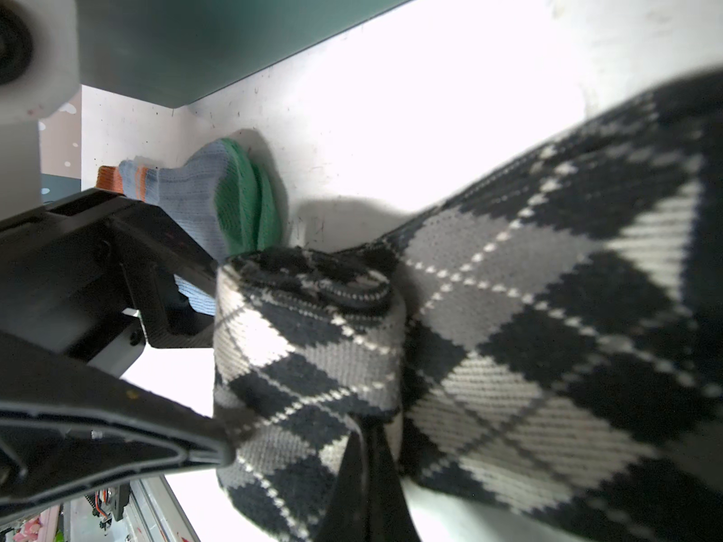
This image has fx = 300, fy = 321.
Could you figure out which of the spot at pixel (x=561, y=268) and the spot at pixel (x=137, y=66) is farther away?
the spot at pixel (x=137, y=66)
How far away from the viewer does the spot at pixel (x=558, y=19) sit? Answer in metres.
0.070 meters
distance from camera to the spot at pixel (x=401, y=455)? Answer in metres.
0.096 meters
